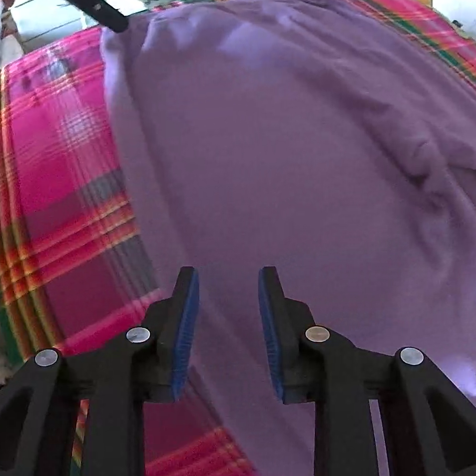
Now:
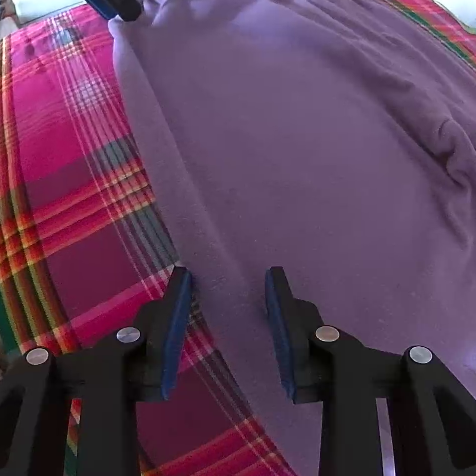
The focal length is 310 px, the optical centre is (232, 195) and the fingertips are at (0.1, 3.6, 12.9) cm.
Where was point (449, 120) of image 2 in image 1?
[425, 142]
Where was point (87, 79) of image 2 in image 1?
[79, 114]
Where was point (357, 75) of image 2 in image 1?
[335, 96]
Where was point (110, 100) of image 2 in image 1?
[101, 134]
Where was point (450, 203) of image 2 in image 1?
[425, 225]
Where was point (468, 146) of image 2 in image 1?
[443, 169]
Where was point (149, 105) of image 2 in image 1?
[135, 141]
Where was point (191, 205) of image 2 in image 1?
[170, 238]
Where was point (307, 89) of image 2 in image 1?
[283, 116]
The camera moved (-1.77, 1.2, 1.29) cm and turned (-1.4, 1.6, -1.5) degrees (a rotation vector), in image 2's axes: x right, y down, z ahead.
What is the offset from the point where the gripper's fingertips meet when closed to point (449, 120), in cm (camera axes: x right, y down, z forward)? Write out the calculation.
Same point in image 1: (425, 142)
Lens distortion: too large to triangulate
Depth ≈ 15.8 cm
Right of the camera ≈ 13.8 cm
Down from the camera ≈ -4.7 cm
Offset = (right, down, depth) - fingertips = (13.8, -4.7, 15.8) - (0.1, 3.6, 12.9) = (13.7, -8.3, 2.9) cm
Would closing now pinch that exact spot? no
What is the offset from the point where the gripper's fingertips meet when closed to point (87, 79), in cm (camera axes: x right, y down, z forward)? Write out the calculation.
Same point in image 1: (79, 114)
Lens distortion: too large to triangulate
Depth ≈ 19.3 cm
Right of the camera ≈ -10.4 cm
Down from the camera ≈ -8.2 cm
Offset = (right, down, depth) - fingertips = (-10.4, -8.2, 19.3) - (0.1, 3.6, 12.9) = (-10.5, -11.8, 6.4) cm
Would closing now pinch that exact spot? no
